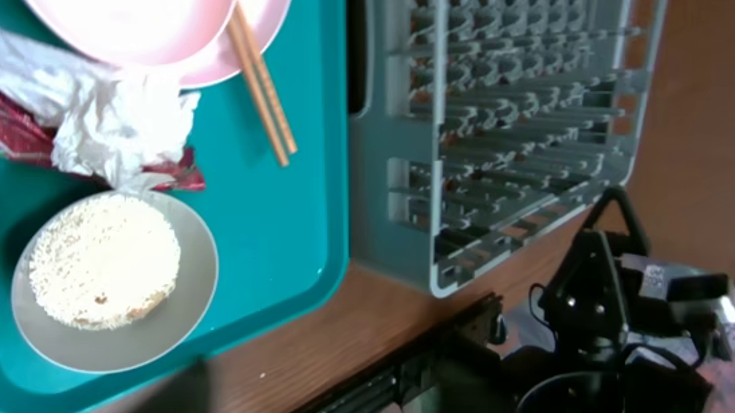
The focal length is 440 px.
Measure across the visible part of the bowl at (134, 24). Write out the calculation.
Real span ≈ 9.5 cm
Edge pixels: (46, 24), (225, 24)
Span in the image = 225 − 46 = 179 px
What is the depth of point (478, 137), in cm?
53.4
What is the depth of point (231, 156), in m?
0.342
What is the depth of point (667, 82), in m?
0.775
